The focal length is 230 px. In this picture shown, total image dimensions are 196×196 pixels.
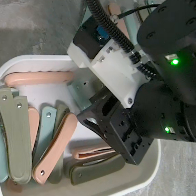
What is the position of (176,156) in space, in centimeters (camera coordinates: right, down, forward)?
(14.0, 10.4, 49.7)

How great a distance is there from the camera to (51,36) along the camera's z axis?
13.09 inches

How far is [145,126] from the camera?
268 mm

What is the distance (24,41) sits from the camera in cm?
30.3

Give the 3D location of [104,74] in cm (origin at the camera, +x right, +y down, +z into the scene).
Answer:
(0.5, -2.4, 25.6)

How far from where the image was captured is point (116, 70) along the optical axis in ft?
0.842

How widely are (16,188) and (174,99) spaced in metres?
0.189

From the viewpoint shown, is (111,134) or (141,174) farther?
(141,174)

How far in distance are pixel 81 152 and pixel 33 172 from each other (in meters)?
0.076

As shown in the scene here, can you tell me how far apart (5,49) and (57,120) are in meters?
0.114

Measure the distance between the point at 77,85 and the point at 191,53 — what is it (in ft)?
0.629

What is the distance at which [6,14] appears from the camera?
0.288 meters

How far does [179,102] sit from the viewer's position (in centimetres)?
23.8

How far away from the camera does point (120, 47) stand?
0.790 feet

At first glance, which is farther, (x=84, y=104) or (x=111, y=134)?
(x=84, y=104)

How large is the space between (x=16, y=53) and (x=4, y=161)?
133 millimetres

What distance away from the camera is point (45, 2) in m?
0.332

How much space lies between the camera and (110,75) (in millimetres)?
257

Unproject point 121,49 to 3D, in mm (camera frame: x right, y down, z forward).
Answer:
(20, -47, 247)

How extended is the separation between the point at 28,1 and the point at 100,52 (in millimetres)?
149
